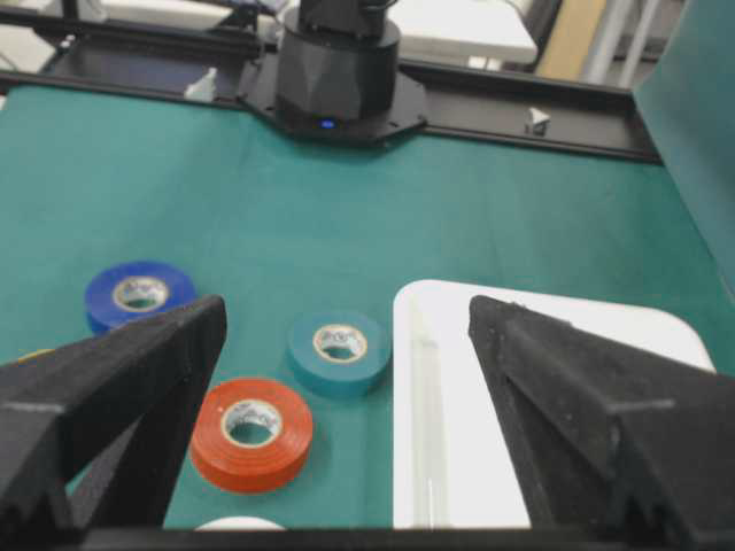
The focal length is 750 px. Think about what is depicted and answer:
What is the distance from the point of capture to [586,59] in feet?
7.372

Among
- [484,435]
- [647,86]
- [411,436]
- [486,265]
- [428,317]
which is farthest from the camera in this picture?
[647,86]

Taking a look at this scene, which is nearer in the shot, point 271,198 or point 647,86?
point 271,198

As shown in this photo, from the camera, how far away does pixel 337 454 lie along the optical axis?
0.447 metres

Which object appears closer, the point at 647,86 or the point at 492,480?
the point at 492,480

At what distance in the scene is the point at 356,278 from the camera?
1.897 feet

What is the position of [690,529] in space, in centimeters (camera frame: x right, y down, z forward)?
(3.4, 2.5, 7.8)

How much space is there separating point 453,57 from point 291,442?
92.4cm

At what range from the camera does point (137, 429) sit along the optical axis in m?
0.126

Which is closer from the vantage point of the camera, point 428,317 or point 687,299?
point 428,317

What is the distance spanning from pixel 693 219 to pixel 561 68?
5.576 feet

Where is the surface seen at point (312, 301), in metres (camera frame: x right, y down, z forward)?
(-0.037, 0.011, 0.549)

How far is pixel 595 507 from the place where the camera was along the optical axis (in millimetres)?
114

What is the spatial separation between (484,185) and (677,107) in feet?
0.771

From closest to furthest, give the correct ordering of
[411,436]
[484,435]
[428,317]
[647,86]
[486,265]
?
[411,436], [484,435], [428,317], [486,265], [647,86]

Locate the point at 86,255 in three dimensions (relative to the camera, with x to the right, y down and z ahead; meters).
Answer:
(-0.206, -0.023, 0.553)

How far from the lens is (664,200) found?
0.747m

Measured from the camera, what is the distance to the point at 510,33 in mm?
1238

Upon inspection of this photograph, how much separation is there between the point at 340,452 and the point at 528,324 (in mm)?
339

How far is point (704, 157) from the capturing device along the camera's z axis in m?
0.704

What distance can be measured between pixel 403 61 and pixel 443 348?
1.503 ft

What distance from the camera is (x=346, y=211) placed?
25.46 inches

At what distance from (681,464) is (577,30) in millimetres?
2360
